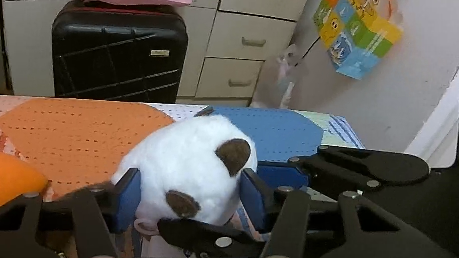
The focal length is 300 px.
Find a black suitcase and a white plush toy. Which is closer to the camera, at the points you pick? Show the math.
Black suitcase: at (118, 52), depth ≈ 71.9 cm
White plush toy: at (184, 164), depth ≈ 14.7 cm
Compare the depths: 14.7 < 71.9
Closer: white plush toy
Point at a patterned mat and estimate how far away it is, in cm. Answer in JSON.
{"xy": [89, 133], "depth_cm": 23.3}
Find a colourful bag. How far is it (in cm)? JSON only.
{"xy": [356, 32], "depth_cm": 65.1}
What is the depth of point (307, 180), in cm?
17.7
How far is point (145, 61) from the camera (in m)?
0.747
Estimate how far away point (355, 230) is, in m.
0.068
